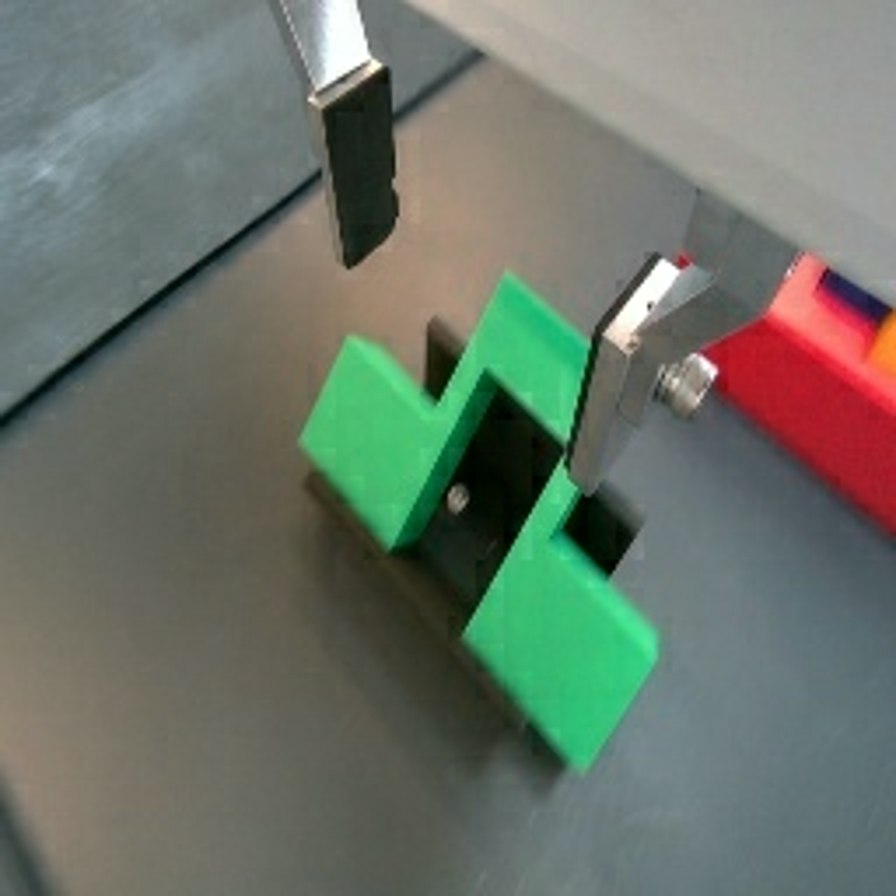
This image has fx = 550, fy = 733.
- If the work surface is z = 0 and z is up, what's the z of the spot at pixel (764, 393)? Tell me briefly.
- Its height is 1.9cm.
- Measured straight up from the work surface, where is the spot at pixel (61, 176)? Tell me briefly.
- It's 4.9cm up.
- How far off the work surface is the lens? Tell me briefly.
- It's 25.0cm up.
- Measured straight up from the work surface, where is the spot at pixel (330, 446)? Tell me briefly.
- Its height is 3.6cm.
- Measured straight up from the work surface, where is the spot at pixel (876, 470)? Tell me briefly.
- It's 2.5cm up.
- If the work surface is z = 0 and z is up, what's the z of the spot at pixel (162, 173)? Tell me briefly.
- Its height is 3.5cm.
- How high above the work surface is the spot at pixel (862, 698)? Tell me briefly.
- Its height is 0.0cm.
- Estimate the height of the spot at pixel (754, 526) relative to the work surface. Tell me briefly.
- Its height is 0.0cm.
